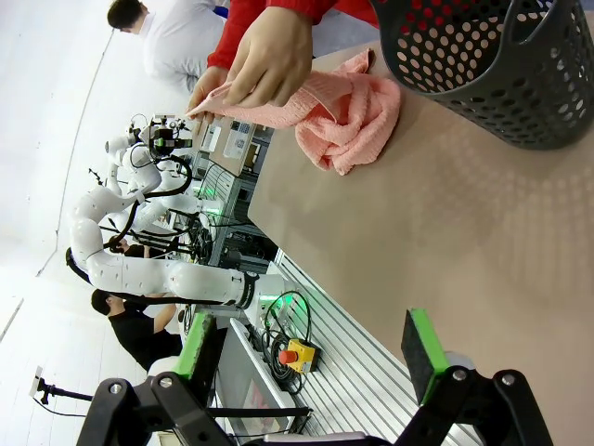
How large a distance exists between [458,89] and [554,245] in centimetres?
22.3

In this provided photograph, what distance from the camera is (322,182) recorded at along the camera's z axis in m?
0.806

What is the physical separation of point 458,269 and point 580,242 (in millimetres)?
181

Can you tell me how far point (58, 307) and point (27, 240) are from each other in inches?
49.05

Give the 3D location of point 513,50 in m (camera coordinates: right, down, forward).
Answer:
(0.158, -0.131, 0.185)

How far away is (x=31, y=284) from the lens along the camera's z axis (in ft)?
9.437

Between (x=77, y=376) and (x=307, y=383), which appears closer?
(x=307, y=383)

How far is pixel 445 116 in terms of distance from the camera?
0.504 meters

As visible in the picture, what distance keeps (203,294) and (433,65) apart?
35.07 inches

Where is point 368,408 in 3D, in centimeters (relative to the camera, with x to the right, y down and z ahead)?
(16.1, 41.3, 68.9)

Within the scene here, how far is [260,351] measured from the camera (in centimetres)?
117.8

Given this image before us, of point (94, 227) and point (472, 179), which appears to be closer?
point (472, 179)

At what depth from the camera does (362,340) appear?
2.502ft

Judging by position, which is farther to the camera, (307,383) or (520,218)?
(307,383)

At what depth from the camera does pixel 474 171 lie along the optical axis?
0.438 m

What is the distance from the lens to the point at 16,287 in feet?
8.826

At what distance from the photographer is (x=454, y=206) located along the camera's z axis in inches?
18.16
